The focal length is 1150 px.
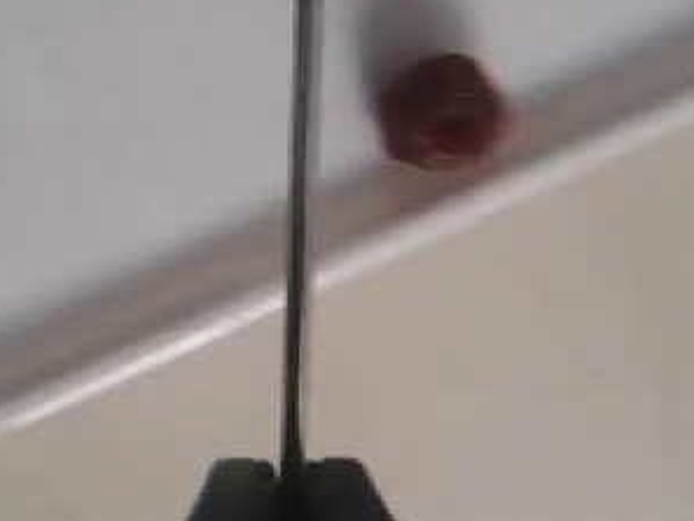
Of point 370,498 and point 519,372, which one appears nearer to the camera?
point 370,498

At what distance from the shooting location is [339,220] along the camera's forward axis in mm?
259

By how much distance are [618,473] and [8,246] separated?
0.160 m

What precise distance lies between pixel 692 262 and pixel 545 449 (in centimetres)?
5.8

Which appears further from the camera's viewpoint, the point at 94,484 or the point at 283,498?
the point at 94,484

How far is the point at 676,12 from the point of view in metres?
0.263

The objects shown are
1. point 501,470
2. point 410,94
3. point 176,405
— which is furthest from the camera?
point 501,470

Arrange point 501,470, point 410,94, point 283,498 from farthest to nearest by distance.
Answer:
point 501,470 → point 410,94 → point 283,498

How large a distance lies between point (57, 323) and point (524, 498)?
0.407ft

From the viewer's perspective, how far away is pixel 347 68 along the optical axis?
0.252 m

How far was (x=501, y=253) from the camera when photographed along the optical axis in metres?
0.274

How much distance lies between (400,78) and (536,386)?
8.7cm

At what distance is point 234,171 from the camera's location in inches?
10.00

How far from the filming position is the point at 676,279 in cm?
28.5

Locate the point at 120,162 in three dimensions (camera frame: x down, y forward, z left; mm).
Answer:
(-21, 248, 49)

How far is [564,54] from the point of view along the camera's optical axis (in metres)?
0.261

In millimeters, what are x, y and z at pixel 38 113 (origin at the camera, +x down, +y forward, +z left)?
(-31, 242, 66)

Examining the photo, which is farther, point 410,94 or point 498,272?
point 498,272

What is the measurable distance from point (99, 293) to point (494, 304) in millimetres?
93

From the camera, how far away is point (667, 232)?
281 mm

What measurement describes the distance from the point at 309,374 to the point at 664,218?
0.093 meters

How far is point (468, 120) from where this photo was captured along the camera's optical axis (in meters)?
0.242

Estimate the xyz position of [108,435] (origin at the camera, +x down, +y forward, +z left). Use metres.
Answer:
(0.041, 0.266, 0.055)
